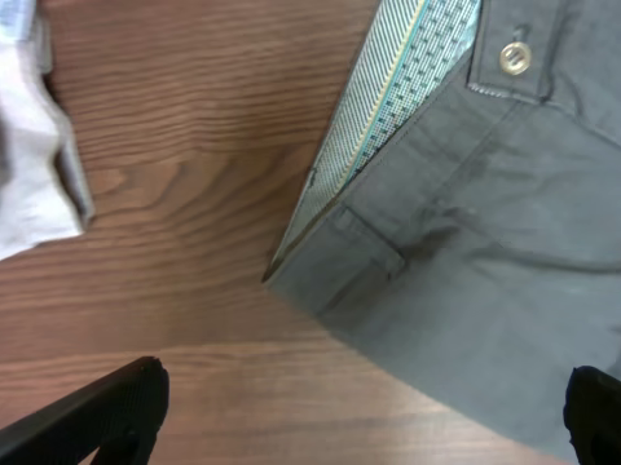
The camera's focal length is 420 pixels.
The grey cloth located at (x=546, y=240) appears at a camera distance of 0.248 m.
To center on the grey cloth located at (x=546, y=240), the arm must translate right.
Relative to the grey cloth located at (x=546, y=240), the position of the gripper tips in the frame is lower.
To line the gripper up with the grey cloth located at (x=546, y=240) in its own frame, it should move 0.106 m right and 0.041 m down.
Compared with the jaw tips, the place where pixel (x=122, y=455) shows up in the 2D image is lower.
